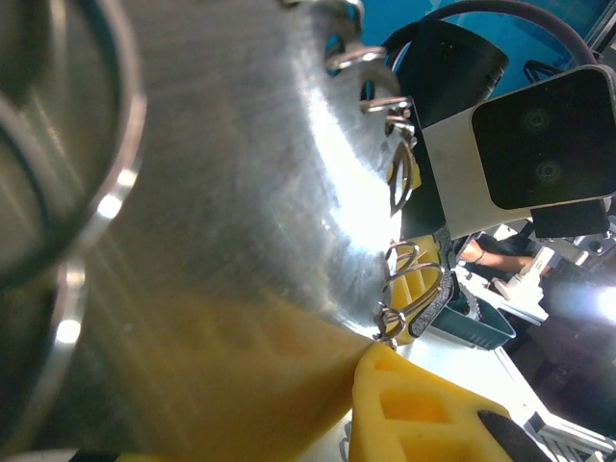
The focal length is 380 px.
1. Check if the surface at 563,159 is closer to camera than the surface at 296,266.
no
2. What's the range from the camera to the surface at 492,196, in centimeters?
about 14.3 cm
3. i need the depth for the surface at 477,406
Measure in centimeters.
about 6.4 cm
